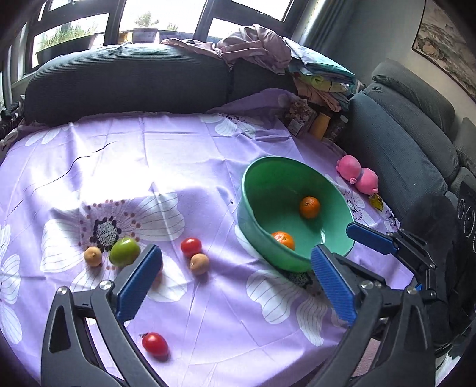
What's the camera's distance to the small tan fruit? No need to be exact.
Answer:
164 mm.
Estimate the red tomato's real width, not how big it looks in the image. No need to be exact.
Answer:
28 mm.
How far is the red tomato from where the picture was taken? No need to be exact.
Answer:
222 mm.
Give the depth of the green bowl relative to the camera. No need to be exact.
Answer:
331 mm.
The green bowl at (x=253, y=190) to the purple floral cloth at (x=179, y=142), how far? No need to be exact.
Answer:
203 mm.
